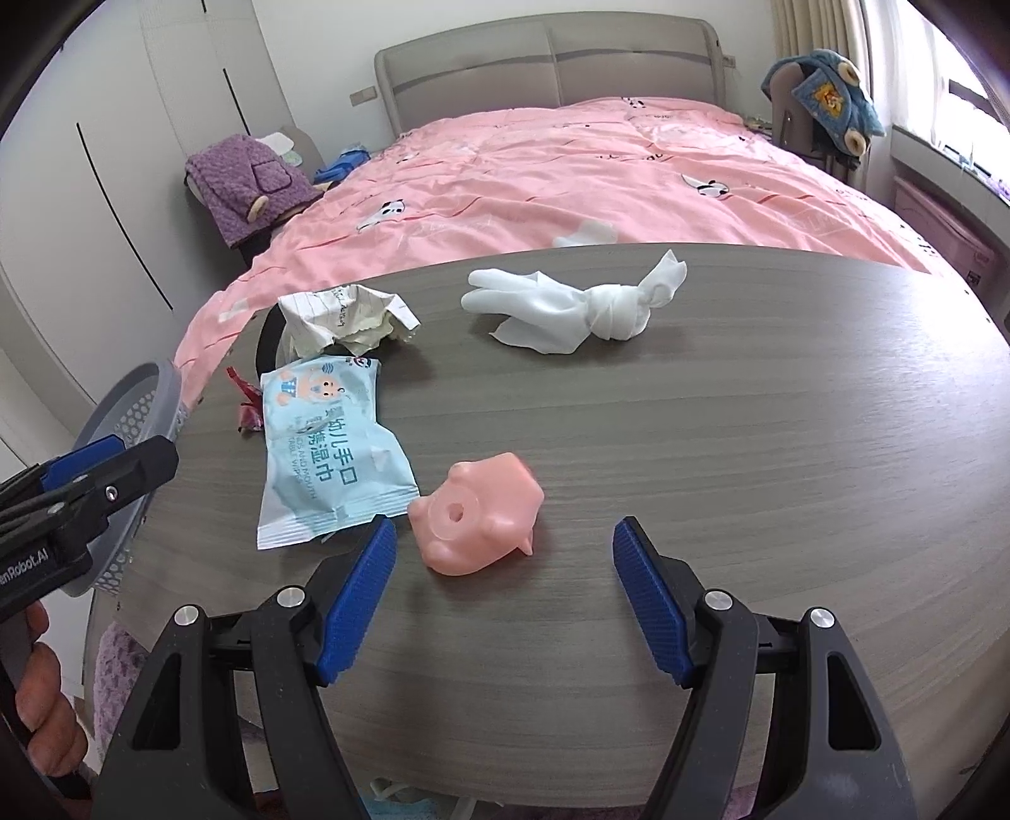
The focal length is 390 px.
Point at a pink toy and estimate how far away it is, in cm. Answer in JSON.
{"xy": [477, 518], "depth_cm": 11.5}
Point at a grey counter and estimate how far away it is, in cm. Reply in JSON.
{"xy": [695, 474], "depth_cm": 13.9}
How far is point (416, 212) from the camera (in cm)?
57.7
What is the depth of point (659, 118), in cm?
106.4
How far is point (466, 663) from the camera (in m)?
0.113
